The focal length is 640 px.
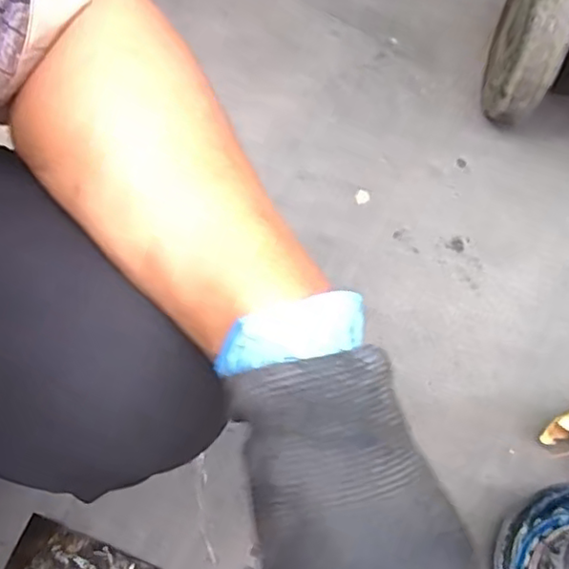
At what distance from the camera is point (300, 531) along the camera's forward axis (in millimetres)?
182

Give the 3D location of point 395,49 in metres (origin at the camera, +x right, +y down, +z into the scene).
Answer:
(0.138, -0.290, 0.901)

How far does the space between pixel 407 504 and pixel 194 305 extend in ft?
0.347

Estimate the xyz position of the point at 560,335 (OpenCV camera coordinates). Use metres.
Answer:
(0.293, 0.061, 0.710)

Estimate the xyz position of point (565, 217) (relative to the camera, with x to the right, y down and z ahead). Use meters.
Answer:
(0.317, -0.068, 0.783)

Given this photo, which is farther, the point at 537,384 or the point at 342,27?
the point at 342,27

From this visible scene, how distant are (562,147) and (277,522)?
2.475 feet

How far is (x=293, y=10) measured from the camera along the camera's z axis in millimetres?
944

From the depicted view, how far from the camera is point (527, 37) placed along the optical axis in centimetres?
70.3

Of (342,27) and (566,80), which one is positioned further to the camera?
(342,27)

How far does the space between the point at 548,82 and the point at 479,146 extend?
0.104m

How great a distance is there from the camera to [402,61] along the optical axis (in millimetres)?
892

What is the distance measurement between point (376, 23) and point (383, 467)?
833 mm

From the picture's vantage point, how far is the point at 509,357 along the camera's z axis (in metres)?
0.691

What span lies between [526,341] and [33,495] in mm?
538

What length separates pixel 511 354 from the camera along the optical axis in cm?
69.4

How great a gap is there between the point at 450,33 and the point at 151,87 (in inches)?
28.60

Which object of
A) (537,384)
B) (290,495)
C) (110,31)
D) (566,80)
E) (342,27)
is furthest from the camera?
(342,27)

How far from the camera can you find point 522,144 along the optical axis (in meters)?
0.824

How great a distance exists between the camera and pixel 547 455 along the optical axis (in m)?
0.629

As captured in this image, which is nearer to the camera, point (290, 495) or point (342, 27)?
point (290, 495)

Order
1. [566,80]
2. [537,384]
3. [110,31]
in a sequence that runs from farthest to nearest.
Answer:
1. [566,80]
2. [537,384]
3. [110,31]

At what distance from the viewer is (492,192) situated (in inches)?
31.20
